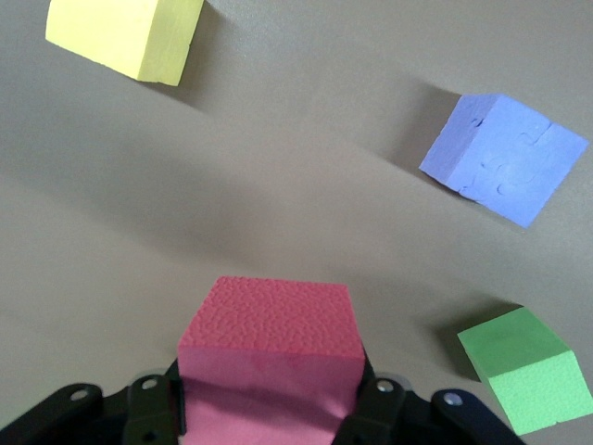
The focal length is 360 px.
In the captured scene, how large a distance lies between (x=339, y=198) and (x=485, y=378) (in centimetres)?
17.7

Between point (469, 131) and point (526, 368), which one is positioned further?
point (526, 368)

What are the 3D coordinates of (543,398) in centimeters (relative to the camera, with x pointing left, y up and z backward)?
(-17.7, -12.4, -25.8)

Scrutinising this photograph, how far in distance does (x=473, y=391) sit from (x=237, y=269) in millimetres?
246

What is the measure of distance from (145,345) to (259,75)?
0.871ft

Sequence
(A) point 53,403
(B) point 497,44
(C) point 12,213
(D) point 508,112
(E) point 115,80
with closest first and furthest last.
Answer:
(A) point 53,403 < (D) point 508,112 < (B) point 497,44 < (E) point 115,80 < (C) point 12,213

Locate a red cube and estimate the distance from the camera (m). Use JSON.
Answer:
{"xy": [269, 358], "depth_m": 0.112}

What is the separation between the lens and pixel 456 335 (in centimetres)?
31.5

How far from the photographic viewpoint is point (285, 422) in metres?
0.12

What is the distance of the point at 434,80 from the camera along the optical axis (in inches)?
9.98

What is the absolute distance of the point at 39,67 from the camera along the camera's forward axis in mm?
269

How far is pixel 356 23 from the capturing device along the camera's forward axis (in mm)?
246

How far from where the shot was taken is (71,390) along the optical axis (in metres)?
0.10

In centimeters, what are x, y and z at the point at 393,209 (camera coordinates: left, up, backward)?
(-7.4, 1.3, -28.4)

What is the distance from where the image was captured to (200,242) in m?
0.30

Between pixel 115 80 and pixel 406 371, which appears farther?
pixel 406 371

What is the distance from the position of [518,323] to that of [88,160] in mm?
372

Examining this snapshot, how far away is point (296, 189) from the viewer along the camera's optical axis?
284 millimetres
